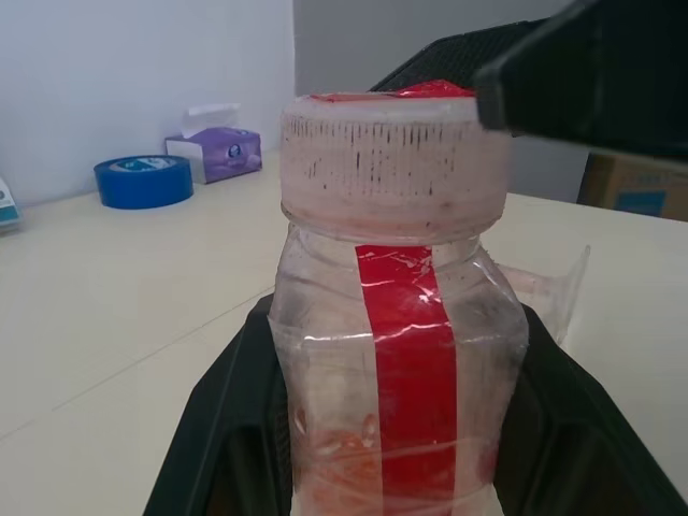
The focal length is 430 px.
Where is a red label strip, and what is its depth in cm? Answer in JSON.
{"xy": [410, 321], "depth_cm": 5.8}
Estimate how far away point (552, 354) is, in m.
0.066
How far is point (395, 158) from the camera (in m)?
0.055
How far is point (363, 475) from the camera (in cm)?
6.3
